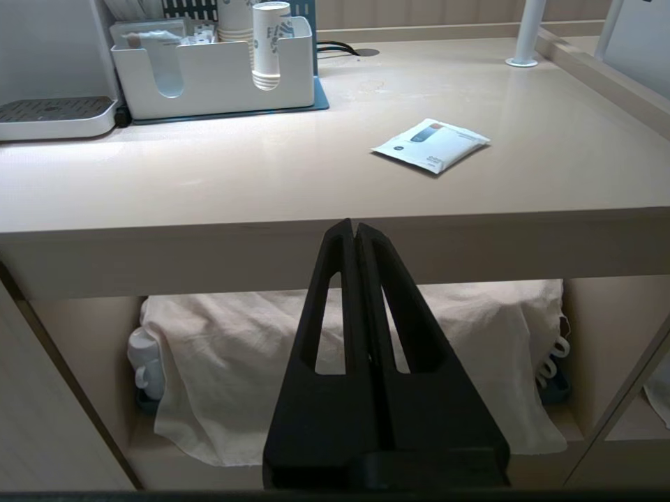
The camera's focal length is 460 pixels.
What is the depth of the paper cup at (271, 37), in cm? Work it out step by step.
True span ≈ 5.5 cm
Edges: (253, 38), (292, 37)
Span in pixels = √((292 - 253)² + (38 - 37)²) = 39 px
Depth = focal length × true span / span in pixels = 460 × 5.5 / 39 = 64.9 cm
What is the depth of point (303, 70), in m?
0.660
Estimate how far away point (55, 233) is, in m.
0.467
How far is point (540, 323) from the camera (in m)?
0.753
